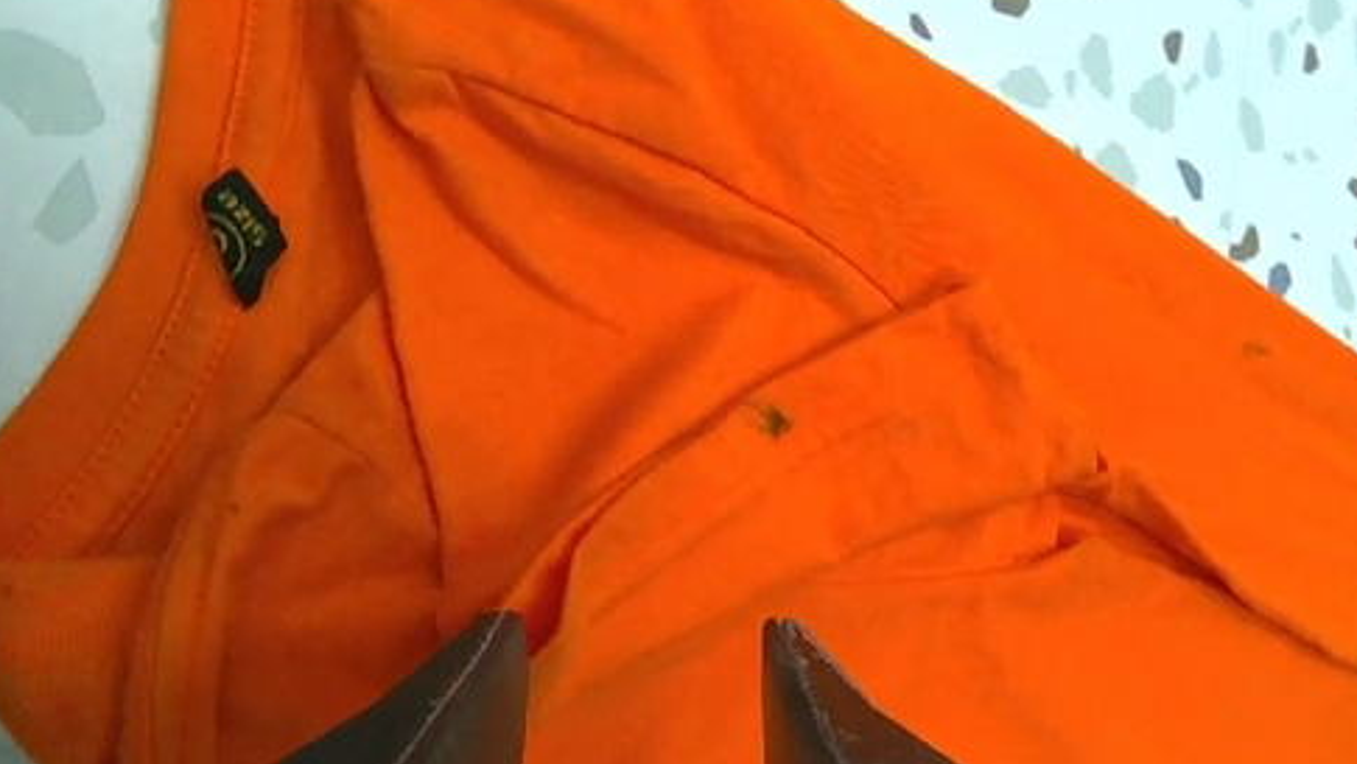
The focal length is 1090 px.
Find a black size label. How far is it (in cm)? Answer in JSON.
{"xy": [244, 228], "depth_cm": 18.5}
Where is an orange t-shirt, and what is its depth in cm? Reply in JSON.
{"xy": [678, 323], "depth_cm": 23.4}
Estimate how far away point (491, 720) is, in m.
0.120
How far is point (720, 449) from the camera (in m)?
0.230
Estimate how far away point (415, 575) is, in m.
0.200
